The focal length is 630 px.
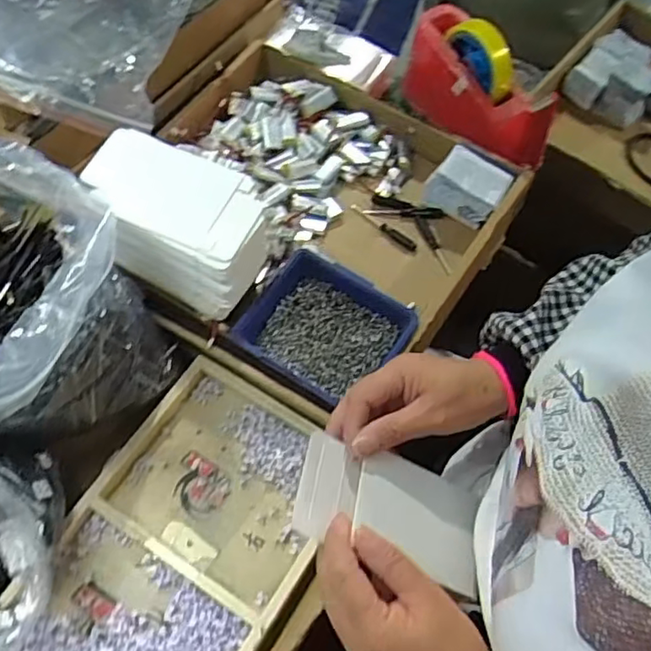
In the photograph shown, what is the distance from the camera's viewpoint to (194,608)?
0.520 metres

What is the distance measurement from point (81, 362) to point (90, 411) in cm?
6.0

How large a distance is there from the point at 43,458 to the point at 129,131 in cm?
31.0

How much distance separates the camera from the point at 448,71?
0.714 meters

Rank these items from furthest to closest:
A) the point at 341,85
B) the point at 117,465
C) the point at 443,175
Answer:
the point at 341,85, the point at 443,175, the point at 117,465

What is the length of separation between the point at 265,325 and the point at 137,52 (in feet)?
0.968

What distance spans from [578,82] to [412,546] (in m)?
0.815

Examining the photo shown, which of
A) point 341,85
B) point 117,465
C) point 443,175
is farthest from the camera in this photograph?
point 341,85

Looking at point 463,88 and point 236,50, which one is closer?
point 463,88

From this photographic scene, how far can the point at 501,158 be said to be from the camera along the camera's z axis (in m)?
0.686

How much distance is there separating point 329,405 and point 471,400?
0.180 metres

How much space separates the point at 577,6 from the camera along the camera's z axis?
1.308 meters

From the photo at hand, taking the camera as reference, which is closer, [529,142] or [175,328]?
[175,328]

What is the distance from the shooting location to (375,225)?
0.709m

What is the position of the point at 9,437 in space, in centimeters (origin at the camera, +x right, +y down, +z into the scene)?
(-26.4, 9.3, 52.9)

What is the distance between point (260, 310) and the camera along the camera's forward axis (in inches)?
23.89

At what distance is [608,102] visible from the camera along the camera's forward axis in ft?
3.151

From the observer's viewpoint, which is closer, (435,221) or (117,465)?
(117,465)

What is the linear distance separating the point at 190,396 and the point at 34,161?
248 mm

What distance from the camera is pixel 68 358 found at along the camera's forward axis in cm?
48.7

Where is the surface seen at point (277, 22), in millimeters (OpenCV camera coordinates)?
(-61, -386, 807)

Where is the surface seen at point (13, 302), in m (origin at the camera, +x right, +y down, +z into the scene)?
(-0.275, -0.020, 0.559)

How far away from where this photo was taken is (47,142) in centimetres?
66.5
